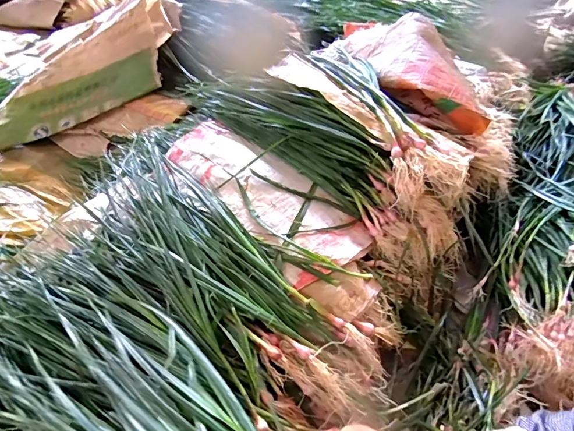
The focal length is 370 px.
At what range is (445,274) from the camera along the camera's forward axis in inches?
26.64

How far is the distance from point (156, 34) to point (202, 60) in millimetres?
131

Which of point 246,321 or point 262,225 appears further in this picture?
point 262,225

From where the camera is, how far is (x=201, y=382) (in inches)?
15.65

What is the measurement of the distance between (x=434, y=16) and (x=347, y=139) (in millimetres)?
1057

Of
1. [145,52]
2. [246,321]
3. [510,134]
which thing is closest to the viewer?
[246,321]

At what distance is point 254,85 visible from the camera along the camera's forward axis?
2.406 ft

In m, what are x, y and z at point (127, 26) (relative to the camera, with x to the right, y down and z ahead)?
(-0.425, -0.504, 0.985)

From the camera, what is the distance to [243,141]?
0.718m

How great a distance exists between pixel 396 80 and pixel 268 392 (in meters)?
0.627

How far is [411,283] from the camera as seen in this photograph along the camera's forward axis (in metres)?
0.604

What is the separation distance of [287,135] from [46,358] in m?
0.503

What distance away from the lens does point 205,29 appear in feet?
3.369

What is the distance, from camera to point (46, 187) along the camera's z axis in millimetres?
946

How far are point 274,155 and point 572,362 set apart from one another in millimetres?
606

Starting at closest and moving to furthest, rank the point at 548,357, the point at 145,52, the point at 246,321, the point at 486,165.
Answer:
the point at 246,321, the point at 548,357, the point at 486,165, the point at 145,52

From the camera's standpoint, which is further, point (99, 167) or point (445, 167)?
point (99, 167)

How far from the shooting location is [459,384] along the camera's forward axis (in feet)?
1.982

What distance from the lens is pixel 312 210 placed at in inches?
24.33

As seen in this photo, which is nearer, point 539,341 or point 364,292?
point 364,292

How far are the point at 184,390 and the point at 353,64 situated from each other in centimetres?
72.2

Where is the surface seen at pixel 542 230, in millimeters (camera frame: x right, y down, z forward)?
(541, 31, 780)

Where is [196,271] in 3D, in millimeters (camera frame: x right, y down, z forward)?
(-124, 76, 507)
